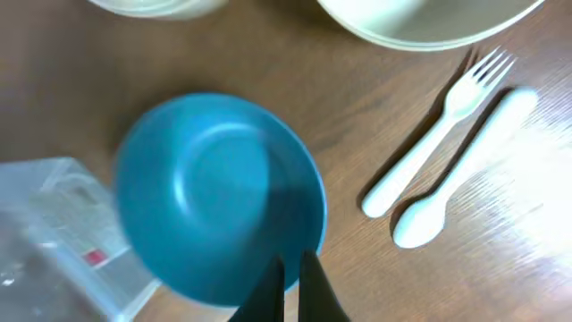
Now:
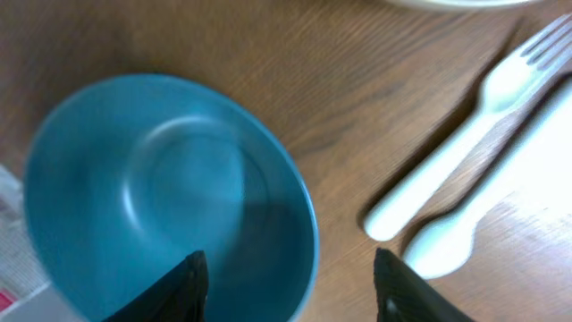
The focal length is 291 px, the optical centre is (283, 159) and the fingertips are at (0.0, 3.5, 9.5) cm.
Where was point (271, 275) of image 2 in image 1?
[289, 247]
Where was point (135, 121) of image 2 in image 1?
[189, 130]
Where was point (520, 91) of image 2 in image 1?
[472, 101]
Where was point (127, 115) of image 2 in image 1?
[183, 124]
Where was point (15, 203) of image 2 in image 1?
[94, 192]
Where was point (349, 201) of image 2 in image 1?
[350, 188]
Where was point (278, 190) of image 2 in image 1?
[296, 179]
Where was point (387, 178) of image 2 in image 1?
[378, 169]
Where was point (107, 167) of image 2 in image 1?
[165, 164]
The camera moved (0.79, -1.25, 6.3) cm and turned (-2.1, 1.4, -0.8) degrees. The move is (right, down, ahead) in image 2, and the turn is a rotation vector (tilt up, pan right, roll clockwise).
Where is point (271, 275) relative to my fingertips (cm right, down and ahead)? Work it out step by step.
In image 1: (289, 247)
Lens distortion: small
Without the rotation = (289, 247) rotated by (2.1, -1.4, 0.8) degrees = (281, 235)
Disparity in y = 235 - 275 = -40 px
Pixels from centre = 235 - 159 = 76 px
Depth = (focal length × move down - pixels from centre × move ahead) / disparity = (291 × (-1.25) - 76 × 6.3) / (-40) = (-363.75 - 478.8) / (-40) = -842.55 / (-40) = 21.1 cm
Right of the camera = (x - centre x) × depth / focal length = (271 - 283) × 21.1 / 291 = -0.9 cm
Down from the camera = (y - centre y) × depth / focal length = (275 - 159) × 21.1 / 291 = 8.4 cm
From the fingertips = (right, down, depth) - fingertips = (-0.9, 8.4, 21.1) - (0.0, 3.5, 9.5) = (-0.9, 4.9, 11.6) cm
Between the fingers? no
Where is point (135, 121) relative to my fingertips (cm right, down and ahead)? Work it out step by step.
In image 1: (189, 130)
Lens distortion: small
Without the rotation = (189, 130) rotated by (2.1, -1.4, 0.8) degrees = (181, 118)
Disparity in x = 181 - 135 = 46 px
Pixels from centre = 181 - 283 = -102 px
Depth = (focal length × move right - pixels from centre × move ahead) / disparity = (291 × 0.79 - (-102) × 6.3) / 46 = (229.89 - (-642.6)) / 46 = 872.49 / 46 = 19.0 cm
Right of the camera = (x - centre x) × depth / focal length = (135 - 283) × 19.0 / 291 = -9.7 cm
Down from the camera = (y - centre y) × depth / focal length = (121 - 159) × 19.0 / 291 = -2.5 cm
From the fingertips = (right, down, depth) - fingertips = (-9.7, -2.5, 19.0) - (0.0, 3.5, 9.5) = (-9.7, -6.0, 9.5) cm
Between the fingers? no
